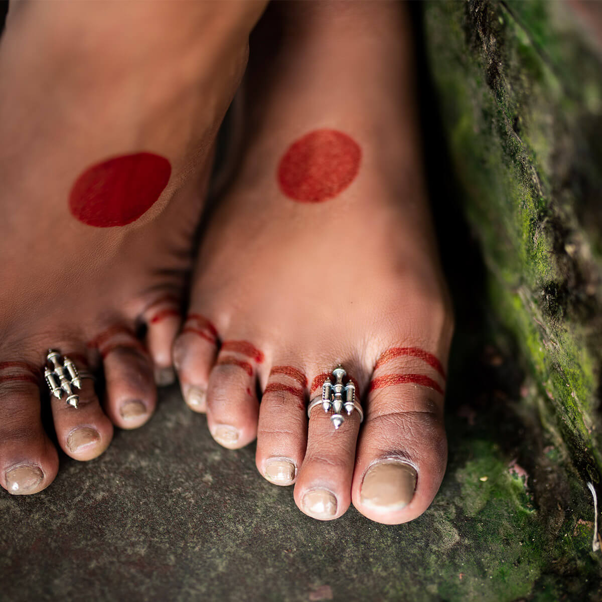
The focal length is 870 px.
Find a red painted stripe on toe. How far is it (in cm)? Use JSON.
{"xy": [404, 380], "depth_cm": 29.8}
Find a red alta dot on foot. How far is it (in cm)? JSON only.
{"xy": [118, 189], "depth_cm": 29.1}
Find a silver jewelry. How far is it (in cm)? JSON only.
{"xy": [337, 398], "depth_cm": 29.6}
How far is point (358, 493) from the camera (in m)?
0.277
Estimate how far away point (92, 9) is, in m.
0.264
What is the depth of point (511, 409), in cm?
32.7
